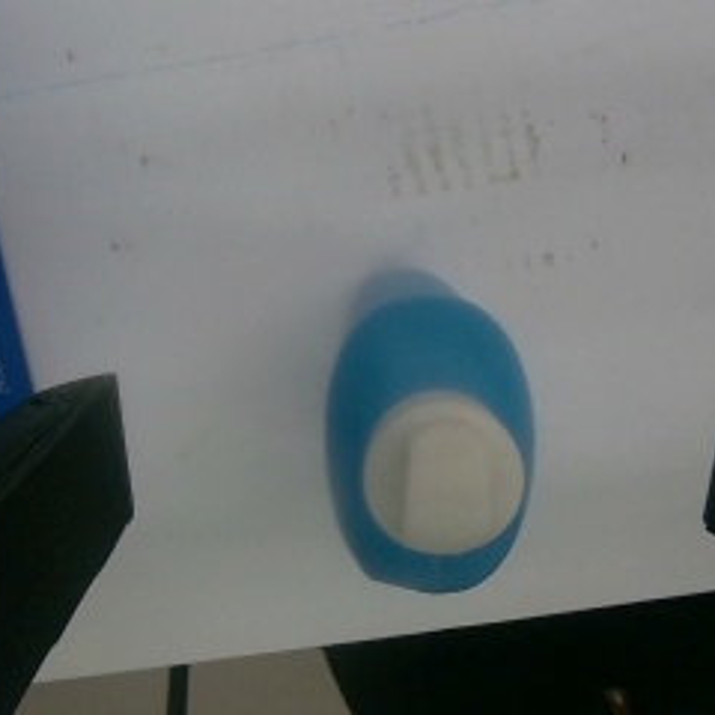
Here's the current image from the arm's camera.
Q: what depth is the blue bottle at
Give it in millimeters. Number only.
A: 131
Q: Can you tell whether the white cap is broader than 66 mm? True or false?
A: False.
Q: What's the range from the camera to the white cap? Give it in millimeters. Number only.
A: 125
